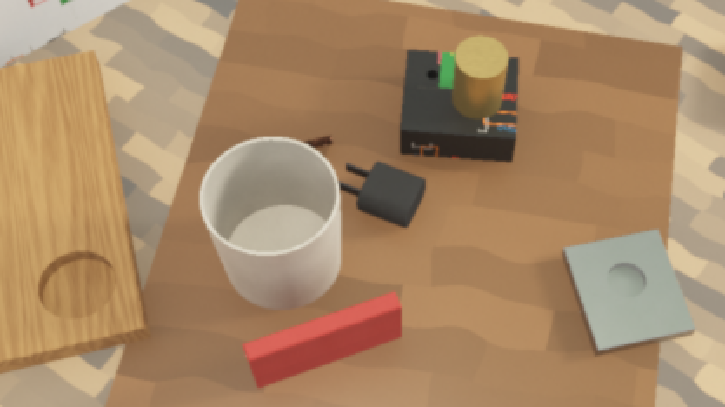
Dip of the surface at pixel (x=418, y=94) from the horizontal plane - 0°
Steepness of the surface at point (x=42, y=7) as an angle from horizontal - 90°
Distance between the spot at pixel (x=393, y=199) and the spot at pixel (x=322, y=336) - 9.7 cm
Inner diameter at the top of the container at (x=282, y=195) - 6.4 cm
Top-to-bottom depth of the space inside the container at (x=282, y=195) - 5.9 cm
